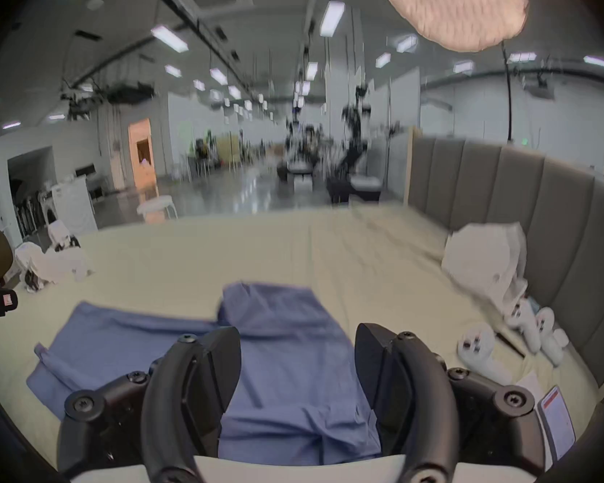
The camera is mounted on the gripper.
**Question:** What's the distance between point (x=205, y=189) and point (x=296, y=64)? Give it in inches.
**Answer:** roughly 209.2 inches

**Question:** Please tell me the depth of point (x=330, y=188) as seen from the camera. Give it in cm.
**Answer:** roughly 245.2 centimeters

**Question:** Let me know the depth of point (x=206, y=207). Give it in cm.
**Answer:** roughly 280.1 centimeters

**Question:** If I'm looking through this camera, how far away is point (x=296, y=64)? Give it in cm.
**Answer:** roughly 522.5 centimeters

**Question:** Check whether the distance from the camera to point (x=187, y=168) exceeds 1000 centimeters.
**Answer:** no

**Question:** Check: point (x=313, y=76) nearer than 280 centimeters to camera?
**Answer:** no

